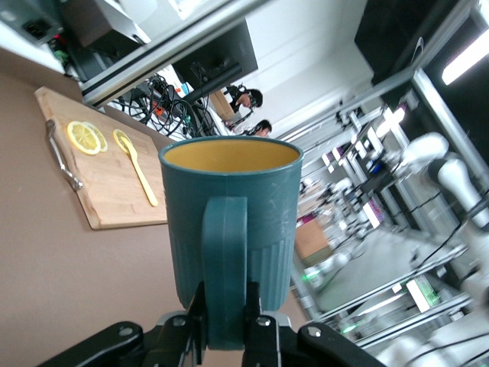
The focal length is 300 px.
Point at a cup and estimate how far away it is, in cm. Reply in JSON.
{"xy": [231, 187], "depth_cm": 13.1}
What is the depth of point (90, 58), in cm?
61.3
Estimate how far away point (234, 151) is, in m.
0.203
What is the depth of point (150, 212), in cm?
56.7
